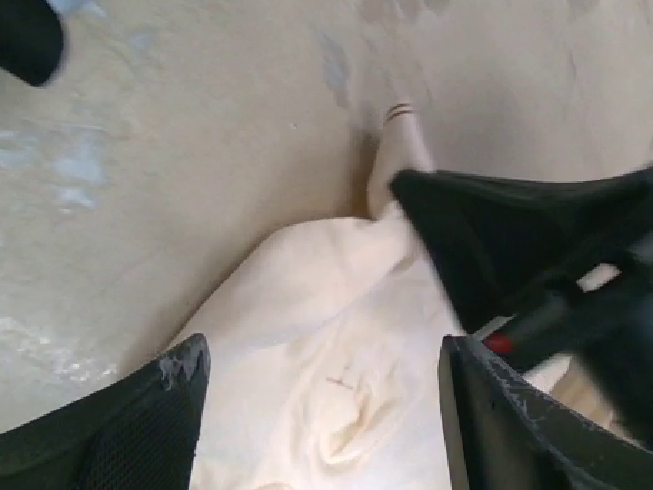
How far into the scene is pixel (307,145), counting from the camera in m?
Answer:
0.299 meters
What's the camera's distance to pixel (297,130) in m?
Answer:
0.293 meters
Of pixel (510,282) and pixel (306,306), which lies nearer to the camera?
Answer:
pixel (510,282)
Report the depth value at pixel (643,37). Answer in m.
Answer:
0.407 meters
Report the depth value at pixel (40,39). Answer in m.
Answer:
0.186 meters
How far does pixel (349,113) lie from the point of view of this shot in m?
Answer:
0.305 meters
what's the real distance pixel (307,145) to pixel (40,39)
Answer in m.
Answer:
0.136 meters
